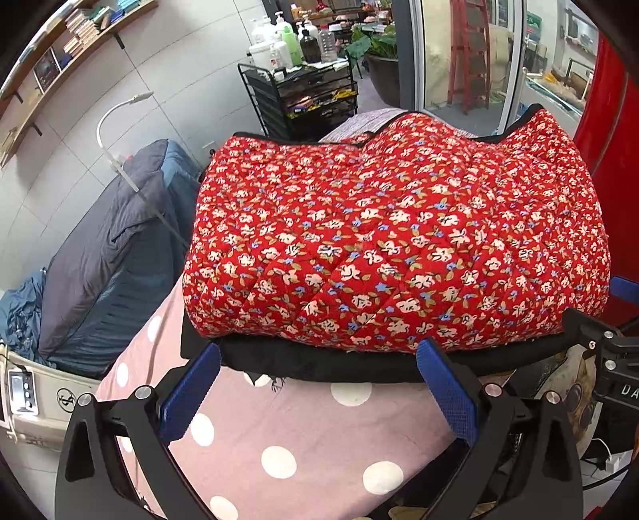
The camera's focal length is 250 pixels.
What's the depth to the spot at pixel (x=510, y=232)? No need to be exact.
153 mm.

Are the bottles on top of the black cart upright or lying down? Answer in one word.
Upright

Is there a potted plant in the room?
Yes, there is a potted plant near the glass door.

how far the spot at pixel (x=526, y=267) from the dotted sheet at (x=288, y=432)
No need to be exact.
427 mm.

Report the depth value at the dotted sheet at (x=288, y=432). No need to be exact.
364 mm.

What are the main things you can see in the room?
Red floral quilt, pink dotted sheet, dark bedding, black cart, bottles, potted plant, lamp, wall shelf, red stool.

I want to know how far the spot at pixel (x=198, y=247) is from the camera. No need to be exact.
216 mm.

